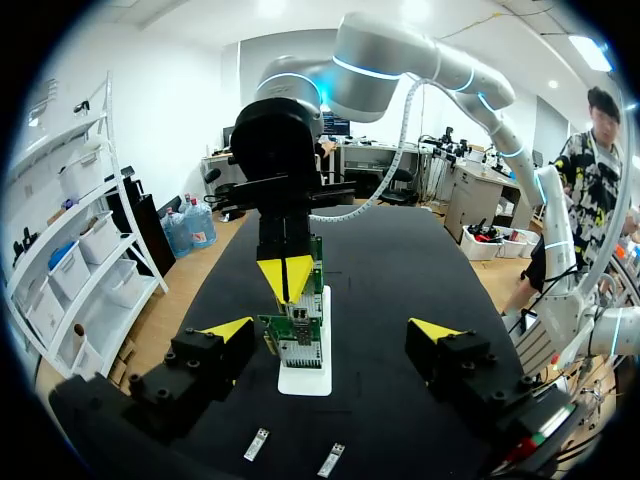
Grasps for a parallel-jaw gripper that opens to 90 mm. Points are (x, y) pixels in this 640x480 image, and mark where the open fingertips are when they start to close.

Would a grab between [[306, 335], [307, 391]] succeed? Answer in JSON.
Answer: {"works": false, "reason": "finger_hits_object"}

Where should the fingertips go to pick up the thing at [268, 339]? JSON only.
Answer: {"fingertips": [[257, 322], [327, 332]]}

